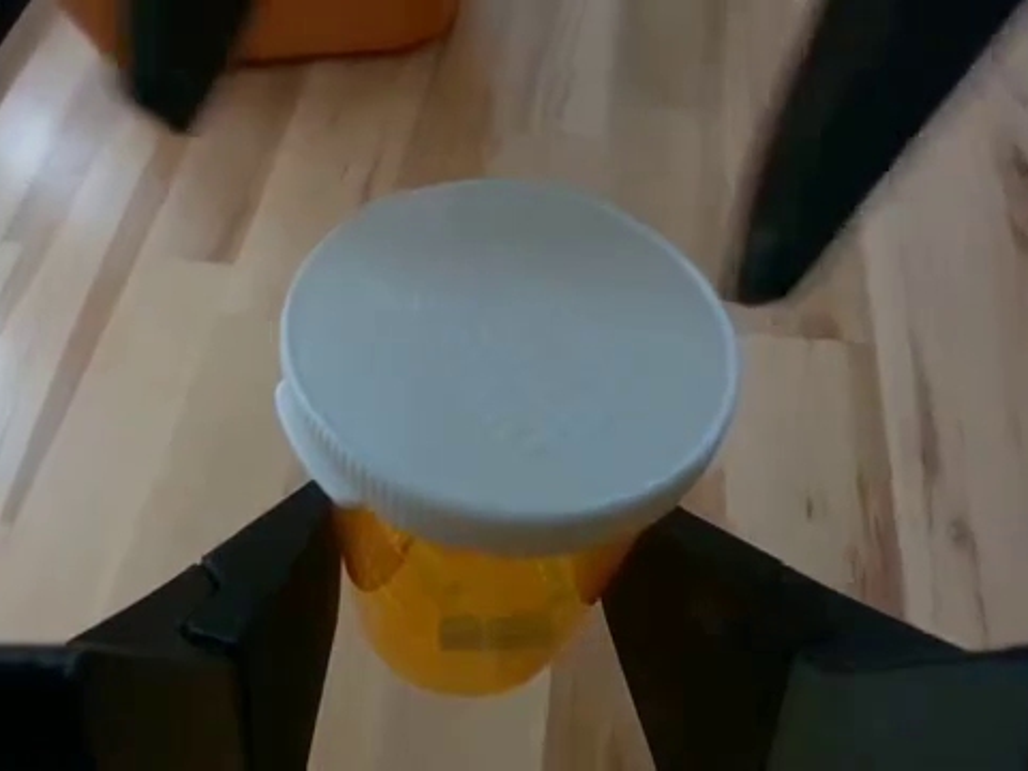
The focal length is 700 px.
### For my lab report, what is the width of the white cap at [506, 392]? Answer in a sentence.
In reality, the white cap at [506, 392] is 0.042 m wide.

